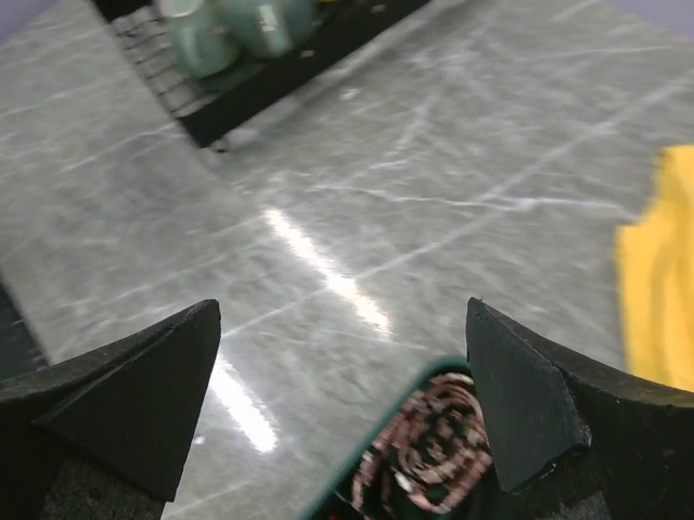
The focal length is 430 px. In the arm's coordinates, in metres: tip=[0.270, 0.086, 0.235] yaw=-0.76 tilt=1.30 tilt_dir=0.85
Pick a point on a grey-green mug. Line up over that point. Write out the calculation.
Grey-green mug: at (203, 46)
Spot straight below the gripper: (389, 392)
Error right in the picture ~ -0.190 m
Error up in the picture ~ 0.361 m
Picture right, in the arm's axes = (cos(yaw), sin(yaw)) = (cos(-0.76), sin(-0.76)) = (0.725, -0.689)
Picture up, in the arm's axes = (-sin(yaw), cos(yaw)) = (0.689, 0.725)
Move = error right * picture right + error up * picture up = -0.190 * (0.725, -0.689) + 0.361 * (0.689, 0.725) = (0.111, 0.393) m
Target = tip + move = (0.270, 0.086) + (0.111, 0.393) = (0.381, 0.479) m
Distance to move = sqrt(0.111**2 + 0.393**2) = 0.408 m
Lined up before moving (within 0.02 m)? 0.408 >= 0.02, so no
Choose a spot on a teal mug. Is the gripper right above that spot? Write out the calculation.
Teal mug: at (268, 27)
Spot straight below the gripper: (389, 392)
Error right in the picture ~ -0.104 m
Error up in the picture ~ 0.342 m
Picture right, in the arm's axes = (cos(yaw), sin(yaw)) = (cos(-0.76), sin(-0.76)) = (0.725, -0.689)
Picture up, in the arm's axes = (-sin(yaw), cos(yaw)) = (0.689, 0.725)
Move = error right * picture right + error up * picture up = -0.104 * (0.725, -0.689) + 0.342 * (0.689, 0.725) = (0.160, 0.320) m
Target = tip + move = (0.270, 0.086) + (0.160, 0.320) = (0.430, 0.406) m
Distance to move = sqrt(0.160**2 + 0.320**2) = 0.358 m
Lined up (within 0.02 m)? 0.358 >= 0.02, so no
